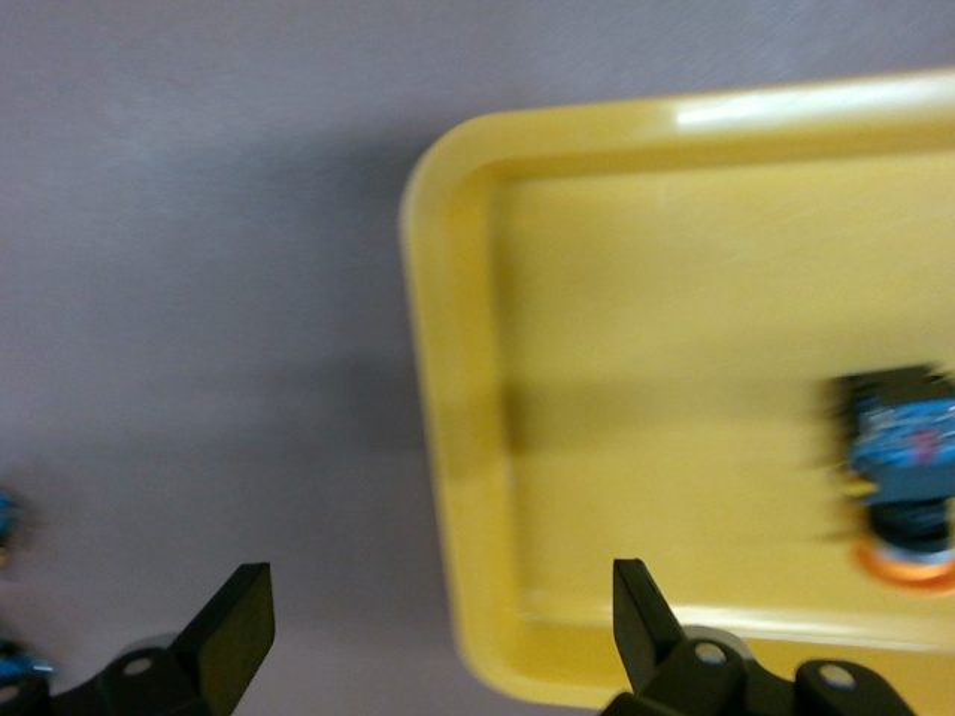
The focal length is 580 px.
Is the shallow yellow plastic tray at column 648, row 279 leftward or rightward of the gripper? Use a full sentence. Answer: From the hand's current position, the shallow yellow plastic tray at column 648, row 279 is to the right.
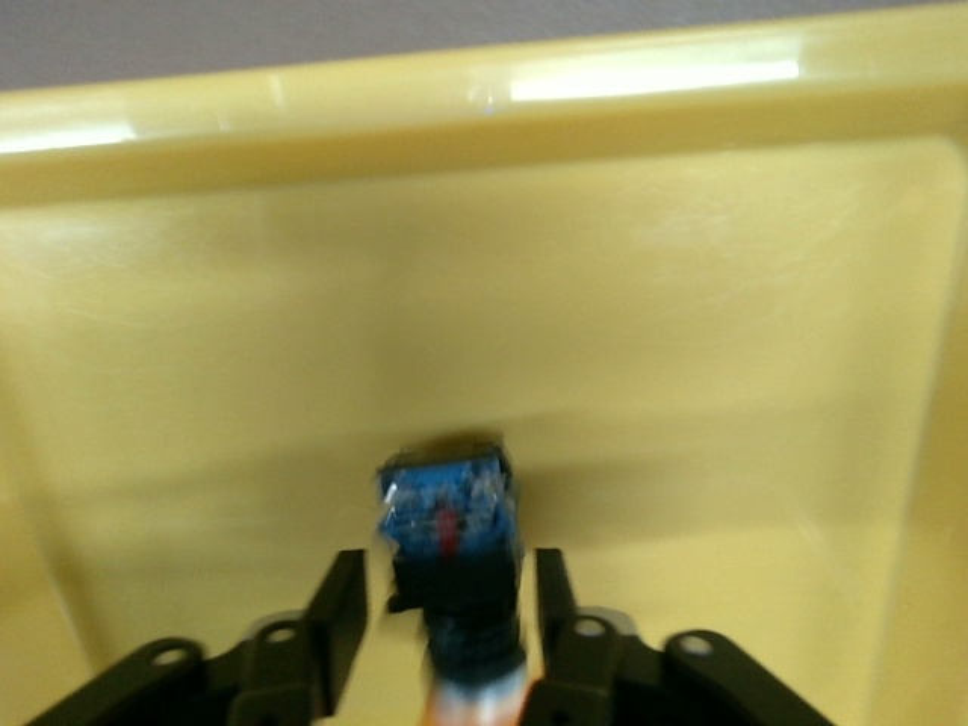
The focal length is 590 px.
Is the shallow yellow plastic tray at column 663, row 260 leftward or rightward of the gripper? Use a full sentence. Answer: From the hand's current position, the shallow yellow plastic tray at column 663, row 260 is to the right.
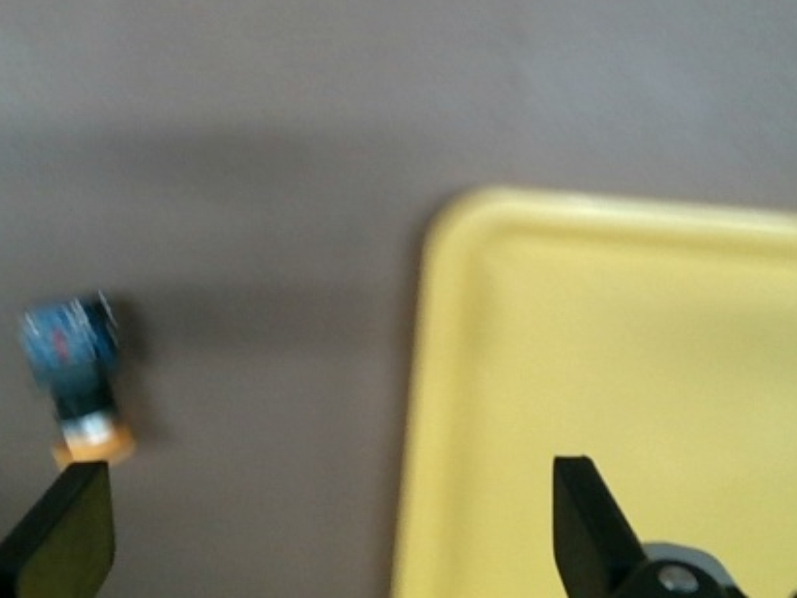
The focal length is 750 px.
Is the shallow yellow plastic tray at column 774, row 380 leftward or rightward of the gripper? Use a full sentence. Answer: From the hand's current position, the shallow yellow plastic tray at column 774, row 380 is to the right.
